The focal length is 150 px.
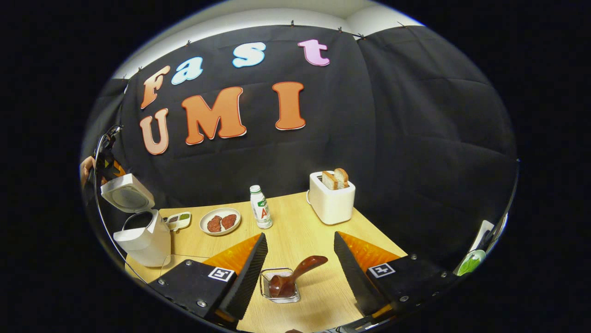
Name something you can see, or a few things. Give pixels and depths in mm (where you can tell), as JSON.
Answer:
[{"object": "light wooden table", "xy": [299, 222], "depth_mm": 559}, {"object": "small clear square chopstick holder", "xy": [289, 299]}, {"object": "white rice cooker", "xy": [141, 238]}, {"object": "dark brown wooden spoon", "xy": [295, 273], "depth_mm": 192}]

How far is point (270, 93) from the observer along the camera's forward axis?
26.60 inches

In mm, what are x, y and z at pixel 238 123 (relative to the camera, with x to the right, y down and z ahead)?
(-301, -273, 693)

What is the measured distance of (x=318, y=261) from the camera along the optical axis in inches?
7.05

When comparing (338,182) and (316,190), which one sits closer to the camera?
(338,182)

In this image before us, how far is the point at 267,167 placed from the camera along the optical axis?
80.7cm

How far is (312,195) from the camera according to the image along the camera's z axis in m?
0.62

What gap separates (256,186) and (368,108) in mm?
851

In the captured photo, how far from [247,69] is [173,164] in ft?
2.50

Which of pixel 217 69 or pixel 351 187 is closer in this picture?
pixel 351 187

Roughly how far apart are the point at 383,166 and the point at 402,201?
0.27 meters

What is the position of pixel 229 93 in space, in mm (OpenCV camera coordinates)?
(-352, -451, 624)

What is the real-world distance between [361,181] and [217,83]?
1.13 m

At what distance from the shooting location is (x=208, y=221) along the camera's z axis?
0.57 metres

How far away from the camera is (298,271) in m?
0.19

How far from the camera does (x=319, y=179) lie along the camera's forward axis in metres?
0.60

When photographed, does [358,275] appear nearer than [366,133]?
Yes

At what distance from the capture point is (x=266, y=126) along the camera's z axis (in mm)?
733
